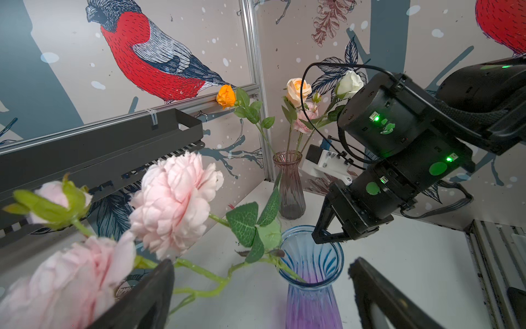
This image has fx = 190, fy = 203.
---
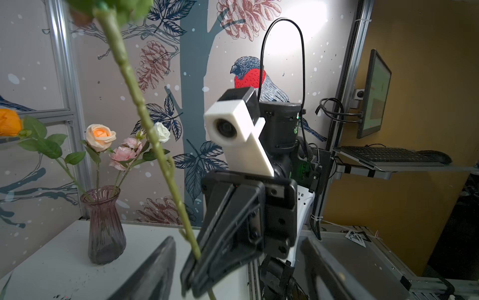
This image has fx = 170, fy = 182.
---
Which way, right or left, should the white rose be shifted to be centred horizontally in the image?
right
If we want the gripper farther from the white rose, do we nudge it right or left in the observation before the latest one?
left
